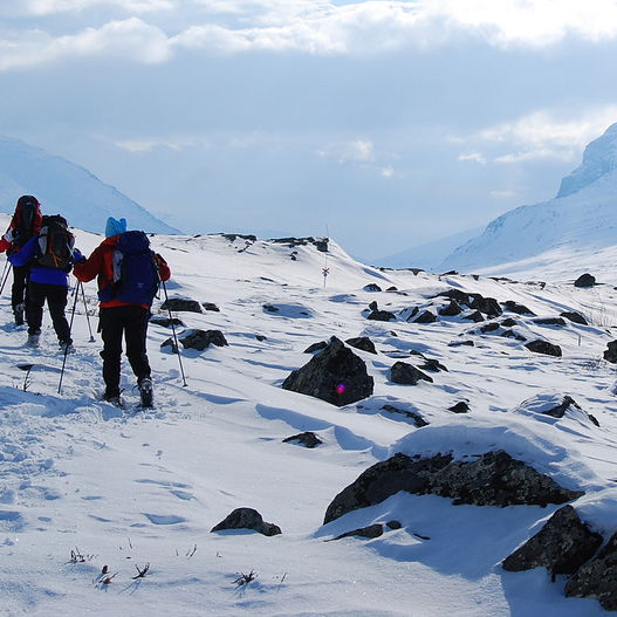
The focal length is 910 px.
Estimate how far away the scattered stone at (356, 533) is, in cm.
601.2
